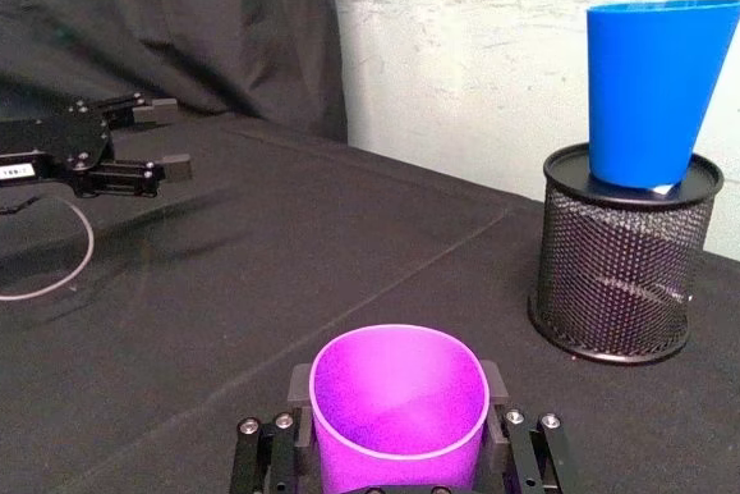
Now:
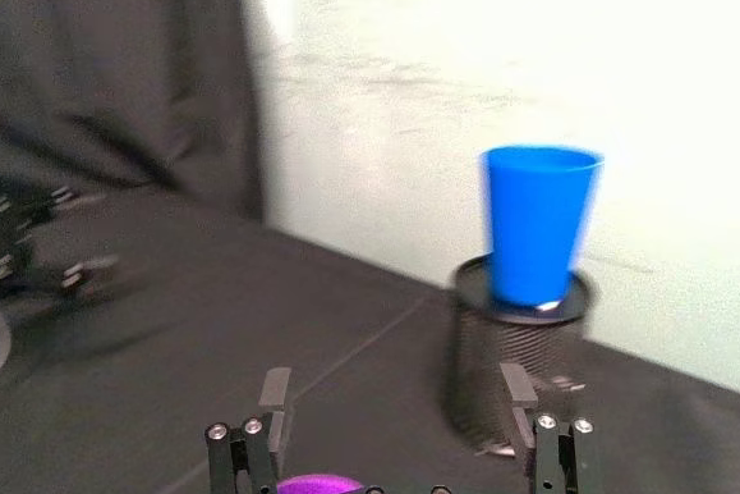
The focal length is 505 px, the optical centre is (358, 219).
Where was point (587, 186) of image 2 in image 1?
[729, 29]
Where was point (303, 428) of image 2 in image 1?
hidden
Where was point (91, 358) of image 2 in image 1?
[173, 261]
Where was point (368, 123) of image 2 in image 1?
[451, 39]
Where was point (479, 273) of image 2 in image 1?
[576, 161]
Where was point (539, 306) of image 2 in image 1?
[652, 189]
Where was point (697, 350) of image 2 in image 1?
out of view
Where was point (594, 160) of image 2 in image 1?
[736, 2]
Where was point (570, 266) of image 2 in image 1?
[693, 141]
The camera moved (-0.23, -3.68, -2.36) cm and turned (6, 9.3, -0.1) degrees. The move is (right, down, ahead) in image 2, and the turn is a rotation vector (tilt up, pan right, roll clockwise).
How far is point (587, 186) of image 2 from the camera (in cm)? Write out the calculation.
In image 1: (729, 29)
Lens distortion: small
Without the rotation = (729, 29) rotated by (-6, -9.3, 0.1) degrees = (607, 103)
Shift in y = 103 - 186 = -83 px
Pixels from centre = 103 - 219 = -116 px
Depth = (focal length * move down - pixels from centre * move ahead) / shift = (505 * (-3.68) - (-116) * (-2.36)) / (-83) = (-1858.4 - 273.76) / (-83) = -2132.16 / (-83) = 25.7 cm
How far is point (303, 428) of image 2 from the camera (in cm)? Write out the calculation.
In image 1: hidden, so can't triangulate
Depth: about 33.0 cm
